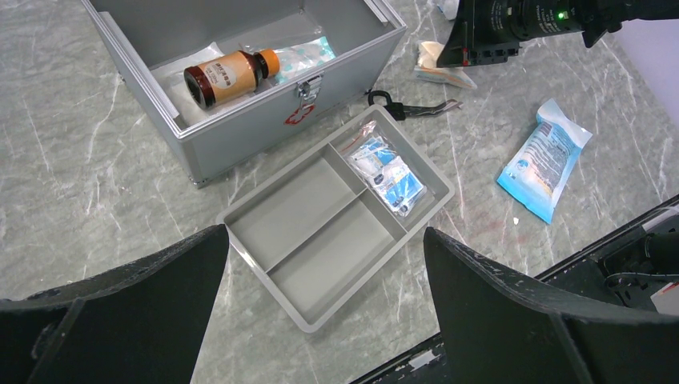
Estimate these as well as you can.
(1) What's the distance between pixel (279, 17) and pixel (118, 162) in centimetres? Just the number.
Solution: 27.1
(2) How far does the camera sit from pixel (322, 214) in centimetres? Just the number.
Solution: 39.0
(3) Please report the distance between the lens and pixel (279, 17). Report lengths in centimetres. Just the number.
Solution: 45.8
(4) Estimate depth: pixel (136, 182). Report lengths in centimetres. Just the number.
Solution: 35.3
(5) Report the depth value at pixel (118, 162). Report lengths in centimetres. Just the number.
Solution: 35.4
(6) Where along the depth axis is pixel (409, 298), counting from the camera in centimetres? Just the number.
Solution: 38.7
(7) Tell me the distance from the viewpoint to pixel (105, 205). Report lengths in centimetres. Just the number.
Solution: 33.8
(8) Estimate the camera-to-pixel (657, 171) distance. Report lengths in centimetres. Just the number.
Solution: 56.0
